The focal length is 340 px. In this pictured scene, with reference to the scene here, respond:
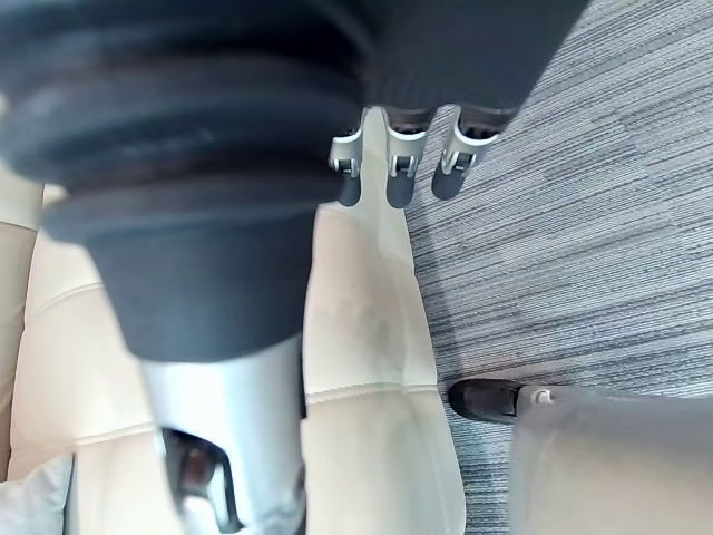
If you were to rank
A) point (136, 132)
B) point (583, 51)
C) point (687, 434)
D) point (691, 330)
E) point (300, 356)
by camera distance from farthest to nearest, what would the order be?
point (583, 51)
point (691, 330)
point (687, 434)
point (300, 356)
point (136, 132)

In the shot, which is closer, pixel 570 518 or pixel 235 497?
pixel 235 497

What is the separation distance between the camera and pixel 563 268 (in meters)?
0.549

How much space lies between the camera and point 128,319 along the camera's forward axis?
0.213 ft

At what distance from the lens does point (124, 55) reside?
0.044 meters

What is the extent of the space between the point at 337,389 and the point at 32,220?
70.9 centimetres

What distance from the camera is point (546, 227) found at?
575 mm

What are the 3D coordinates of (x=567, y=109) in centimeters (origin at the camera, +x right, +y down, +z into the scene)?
(39.8, -30.7, 60.3)

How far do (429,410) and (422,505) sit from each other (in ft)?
0.324

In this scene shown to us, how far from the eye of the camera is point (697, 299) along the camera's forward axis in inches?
18.13

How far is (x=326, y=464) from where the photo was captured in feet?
0.899

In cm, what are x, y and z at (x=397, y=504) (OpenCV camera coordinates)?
(4.2, 18.4, 27.5)

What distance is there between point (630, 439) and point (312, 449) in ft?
0.700

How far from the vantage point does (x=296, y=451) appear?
0.076m

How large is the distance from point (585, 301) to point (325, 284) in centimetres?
43.8

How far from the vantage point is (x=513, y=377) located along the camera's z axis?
1.803ft

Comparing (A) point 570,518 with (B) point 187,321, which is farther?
(A) point 570,518

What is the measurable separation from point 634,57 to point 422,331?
61.4 cm

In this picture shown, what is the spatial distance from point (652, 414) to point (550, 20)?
8.19 inches

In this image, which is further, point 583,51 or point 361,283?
point 583,51

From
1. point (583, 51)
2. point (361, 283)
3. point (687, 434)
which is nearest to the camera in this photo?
point (687, 434)

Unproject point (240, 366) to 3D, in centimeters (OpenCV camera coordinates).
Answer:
(-2.1, 1.7, 6.5)

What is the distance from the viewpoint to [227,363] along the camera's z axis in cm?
6.5
